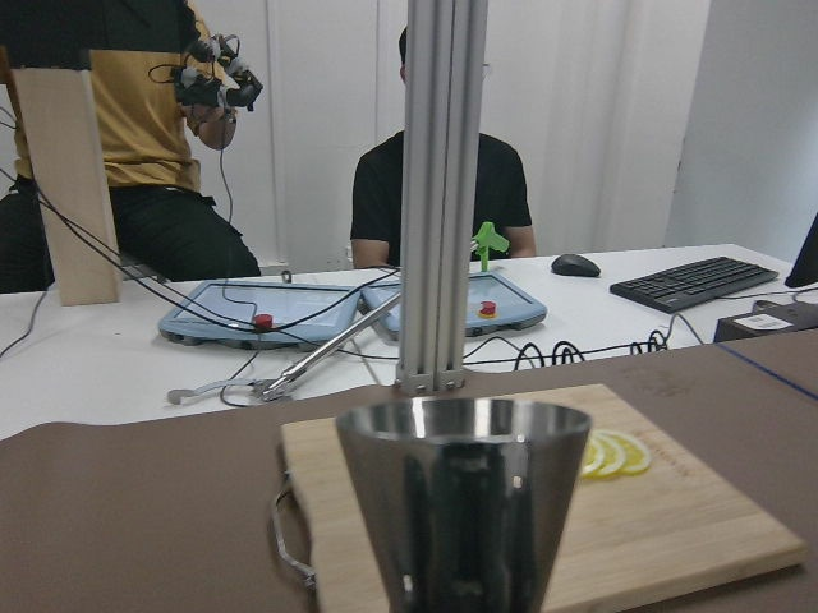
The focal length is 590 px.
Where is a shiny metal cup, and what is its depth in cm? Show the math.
Location: (464, 482)
Edges: (359, 505), (568, 505)
Size in pixels = 568 - 359 = 209 px
Actual size ~ 3.5 cm
Depth = focal length * actual size / size in pixels = 590 * 3.5 / 209 = 9.9 cm
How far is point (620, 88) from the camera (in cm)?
240.4
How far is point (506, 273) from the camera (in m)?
1.327
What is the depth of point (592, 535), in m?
0.408
